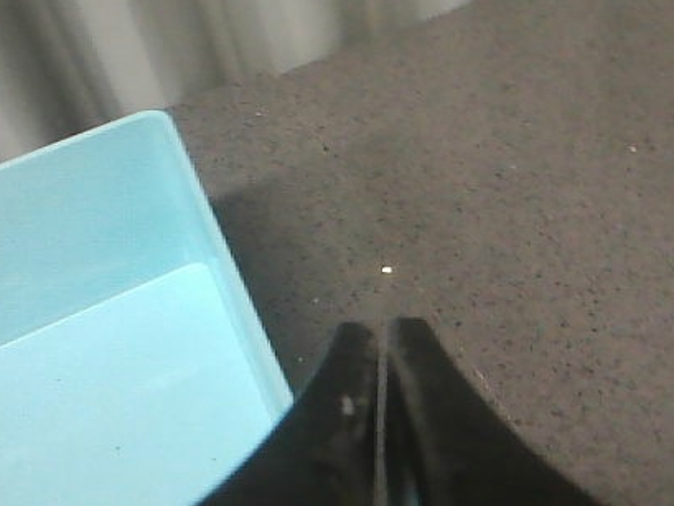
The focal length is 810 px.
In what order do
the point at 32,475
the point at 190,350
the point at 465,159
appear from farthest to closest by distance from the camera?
the point at 465,159 → the point at 190,350 → the point at 32,475

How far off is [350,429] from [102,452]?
1.077 ft

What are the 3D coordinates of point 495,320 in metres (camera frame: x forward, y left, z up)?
(0.396, -0.077, -0.033)

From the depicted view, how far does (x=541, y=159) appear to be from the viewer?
0.470 meters

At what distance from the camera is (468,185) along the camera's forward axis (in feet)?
1.527

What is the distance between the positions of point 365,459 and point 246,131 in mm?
477

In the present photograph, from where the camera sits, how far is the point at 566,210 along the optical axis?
1.438 ft

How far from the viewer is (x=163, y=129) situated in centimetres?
38.5

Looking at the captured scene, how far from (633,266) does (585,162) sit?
82 millimetres

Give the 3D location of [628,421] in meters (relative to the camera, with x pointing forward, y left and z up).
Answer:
(0.347, -0.124, -0.071)

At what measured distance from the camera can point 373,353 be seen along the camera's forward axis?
103 millimetres

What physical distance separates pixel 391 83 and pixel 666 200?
20.5cm

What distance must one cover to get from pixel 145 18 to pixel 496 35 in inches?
9.57

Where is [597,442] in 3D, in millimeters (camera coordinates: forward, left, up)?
(344, -109, -79)

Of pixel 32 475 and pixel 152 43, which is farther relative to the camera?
pixel 152 43

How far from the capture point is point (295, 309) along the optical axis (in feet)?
1.392

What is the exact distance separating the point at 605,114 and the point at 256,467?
17.99 inches

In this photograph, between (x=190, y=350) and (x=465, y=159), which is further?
(x=465, y=159)

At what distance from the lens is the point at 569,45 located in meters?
0.544

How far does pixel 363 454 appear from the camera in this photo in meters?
0.080

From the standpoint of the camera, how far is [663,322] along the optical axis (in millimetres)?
378

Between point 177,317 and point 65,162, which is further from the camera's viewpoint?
point 177,317

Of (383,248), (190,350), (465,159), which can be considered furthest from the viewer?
(465,159)
